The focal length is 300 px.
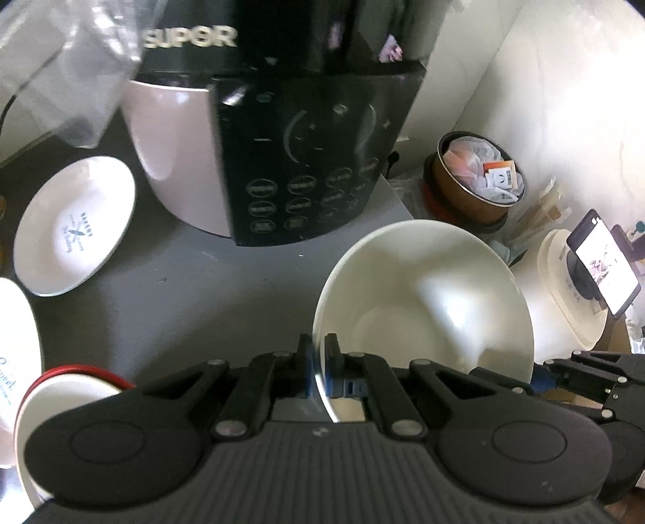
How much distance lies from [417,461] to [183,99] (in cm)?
17.4

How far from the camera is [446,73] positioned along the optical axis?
55.2cm

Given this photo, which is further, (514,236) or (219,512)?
(514,236)

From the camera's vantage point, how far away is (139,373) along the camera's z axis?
0.219 metres

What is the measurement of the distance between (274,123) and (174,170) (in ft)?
0.315

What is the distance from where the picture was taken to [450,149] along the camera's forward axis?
60.2cm

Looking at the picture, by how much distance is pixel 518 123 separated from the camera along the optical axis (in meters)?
0.581

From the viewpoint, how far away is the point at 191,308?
0.253 m

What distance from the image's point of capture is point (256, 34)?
0.300ft

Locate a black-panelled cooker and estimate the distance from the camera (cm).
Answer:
(306, 161), 17.3 cm

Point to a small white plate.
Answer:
(72, 229)

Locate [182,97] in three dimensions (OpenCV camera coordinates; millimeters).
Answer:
(-71, -90, 125)

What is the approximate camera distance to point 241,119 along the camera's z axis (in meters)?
0.135

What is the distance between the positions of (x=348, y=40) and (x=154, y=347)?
0.878 feet

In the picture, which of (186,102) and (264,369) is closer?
(264,369)

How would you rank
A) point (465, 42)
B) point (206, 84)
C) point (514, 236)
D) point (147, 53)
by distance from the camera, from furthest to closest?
point (514, 236) > point (465, 42) > point (206, 84) > point (147, 53)

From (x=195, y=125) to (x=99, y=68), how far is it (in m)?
0.067

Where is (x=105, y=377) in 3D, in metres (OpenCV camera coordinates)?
(-0.132, 0.066, 0.142)

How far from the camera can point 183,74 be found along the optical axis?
0.355ft
